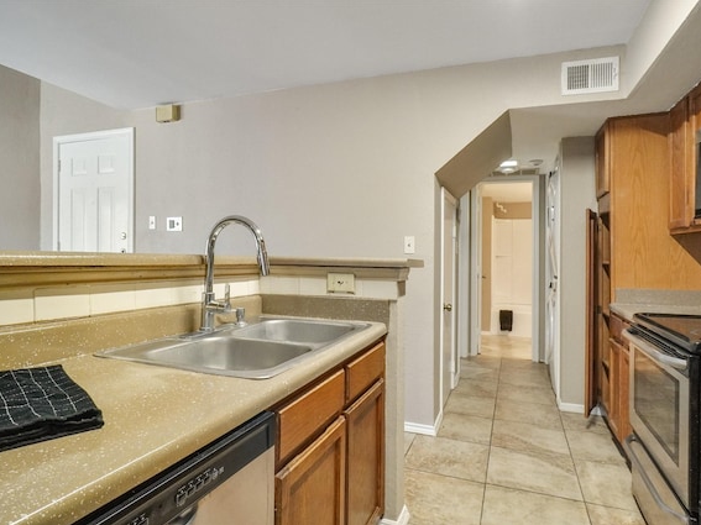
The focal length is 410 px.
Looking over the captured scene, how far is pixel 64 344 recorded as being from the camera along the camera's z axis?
3.27 ft

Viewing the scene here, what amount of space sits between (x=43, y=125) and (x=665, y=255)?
5.15 m

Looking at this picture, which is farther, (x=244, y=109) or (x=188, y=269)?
(x=244, y=109)

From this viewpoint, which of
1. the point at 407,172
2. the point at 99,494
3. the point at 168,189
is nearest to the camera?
the point at 99,494

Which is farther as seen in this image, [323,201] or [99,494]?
[323,201]

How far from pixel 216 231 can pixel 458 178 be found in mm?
2182

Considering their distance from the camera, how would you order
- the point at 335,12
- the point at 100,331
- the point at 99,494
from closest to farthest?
the point at 99,494 < the point at 100,331 < the point at 335,12

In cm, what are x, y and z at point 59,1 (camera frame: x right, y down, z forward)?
(-151, -135, 212)

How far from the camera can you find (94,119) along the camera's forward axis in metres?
3.69

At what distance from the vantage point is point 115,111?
3.62 m

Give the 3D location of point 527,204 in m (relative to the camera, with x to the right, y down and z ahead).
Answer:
(2.95, -0.97, 6.77)

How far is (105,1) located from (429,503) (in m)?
2.98

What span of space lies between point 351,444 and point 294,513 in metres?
0.35

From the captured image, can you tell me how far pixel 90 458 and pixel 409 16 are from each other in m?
2.33

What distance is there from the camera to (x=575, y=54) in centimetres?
241

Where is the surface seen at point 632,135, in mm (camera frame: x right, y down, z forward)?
(1780, -804, 2555)

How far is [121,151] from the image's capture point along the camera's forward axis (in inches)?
142

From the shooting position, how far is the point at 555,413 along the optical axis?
3000mm

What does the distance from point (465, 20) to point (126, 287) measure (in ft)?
6.85

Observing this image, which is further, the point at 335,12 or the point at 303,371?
the point at 335,12

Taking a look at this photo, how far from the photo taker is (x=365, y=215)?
2.85m

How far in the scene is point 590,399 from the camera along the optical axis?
9.05ft

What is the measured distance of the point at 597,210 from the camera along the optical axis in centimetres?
302
